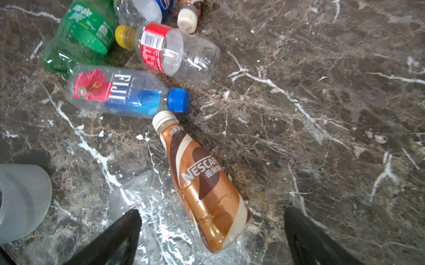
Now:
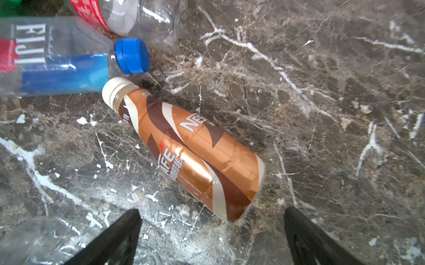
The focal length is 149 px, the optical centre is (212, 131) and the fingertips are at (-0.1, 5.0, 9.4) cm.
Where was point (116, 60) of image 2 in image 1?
[167, 102]
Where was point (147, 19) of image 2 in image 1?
[190, 67]
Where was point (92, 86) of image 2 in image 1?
[148, 115]
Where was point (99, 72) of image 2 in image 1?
[154, 108]
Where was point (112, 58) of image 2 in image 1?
[164, 100]
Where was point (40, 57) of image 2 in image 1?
[123, 96]
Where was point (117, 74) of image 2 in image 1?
[164, 109]
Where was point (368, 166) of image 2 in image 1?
[383, 194]
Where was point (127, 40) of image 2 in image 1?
[177, 90]
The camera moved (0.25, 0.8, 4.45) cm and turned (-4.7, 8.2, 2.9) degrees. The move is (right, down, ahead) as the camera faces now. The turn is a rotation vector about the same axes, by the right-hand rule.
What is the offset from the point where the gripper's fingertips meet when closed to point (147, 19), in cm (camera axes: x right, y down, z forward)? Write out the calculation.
In image 1: (190, 67)
Lens distortion: small
Corrected for the turn = (190, 67) rotated by (4.7, -8.2, -2.9) degrees = (162, 51)
Disparity in y = 51 - 19 = 32 px
Pixels from centre = 51 - 131 = -80 px
Depth = (focal length * move down - pixels from centre * move ahead) / disparity = (149 * 0.8 - (-80) * 4.45) / 32 = (119.2 - (-356)) / 32 = 475.2 / 32 = 14.8 cm
Right of the camera ~ -6.5 cm
Down from the camera ~ -10.5 cm
From the fingertips = (right, down, depth) - fingertips = (-6.5, -10.5, 14.8) - (-0.1, 5.0, 9.4) = (-6.4, -15.5, 5.4) cm
Between the fingers? no
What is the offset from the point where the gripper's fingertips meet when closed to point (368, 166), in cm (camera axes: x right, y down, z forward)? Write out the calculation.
In image 1: (383, 194)
Lens distortion: small
Corrected for the turn = (383, 194) rotated by (4.7, -8.2, -2.9) degrees = (339, 166)
Disparity in x = 339 - 368 = -29 px
Pixels from centre = 339 - 212 = 127 px
Depth = (focal length * move right - pixels from centre * move ahead) / disparity = (149 * 0.25 - 127 * 4.45) / (-29) = (37.25 - 565.15) / (-29) = -527.9 / (-29) = 18.2 cm
Right of the camera ~ 19.2 cm
Down from the camera ~ 4.1 cm
From the fingertips = (right, down, depth) - fingertips = (19.2, 4.1, 18.2) - (-0.1, 5.0, 9.4) = (19.3, -0.9, 8.8) cm
Between the fingers? no
